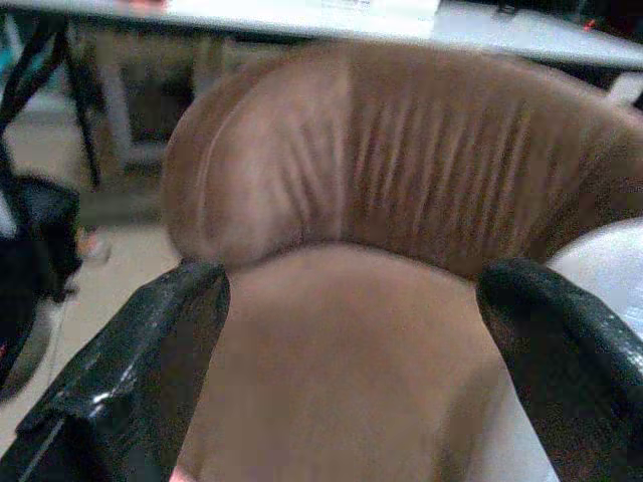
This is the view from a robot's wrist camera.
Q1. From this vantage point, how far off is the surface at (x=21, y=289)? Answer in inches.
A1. Approximately 37.8 in

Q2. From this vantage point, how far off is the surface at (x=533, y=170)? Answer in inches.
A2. Approximately 27.2 in

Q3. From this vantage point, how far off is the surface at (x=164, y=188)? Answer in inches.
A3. Approximately 25.2 in

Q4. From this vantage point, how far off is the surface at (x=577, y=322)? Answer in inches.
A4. Approximately 2.8 in

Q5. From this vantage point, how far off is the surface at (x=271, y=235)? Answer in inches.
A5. Approximately 29.0 in

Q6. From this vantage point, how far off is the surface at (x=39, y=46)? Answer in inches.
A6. Approximately 31.7 in

